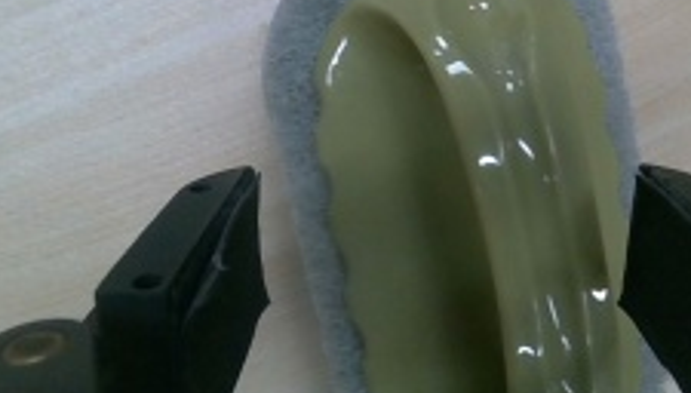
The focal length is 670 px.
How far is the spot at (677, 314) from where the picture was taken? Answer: ~8.4 centimeters
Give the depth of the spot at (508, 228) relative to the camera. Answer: ~11.0 centimeters
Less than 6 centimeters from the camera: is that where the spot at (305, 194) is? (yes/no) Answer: no
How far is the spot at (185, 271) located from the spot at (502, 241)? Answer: ~5.6 centimeters
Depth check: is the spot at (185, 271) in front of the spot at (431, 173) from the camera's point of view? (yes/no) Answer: yes
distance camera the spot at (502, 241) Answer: ~11.0 centimeters
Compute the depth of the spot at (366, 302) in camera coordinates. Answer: ~13.6 centimeters
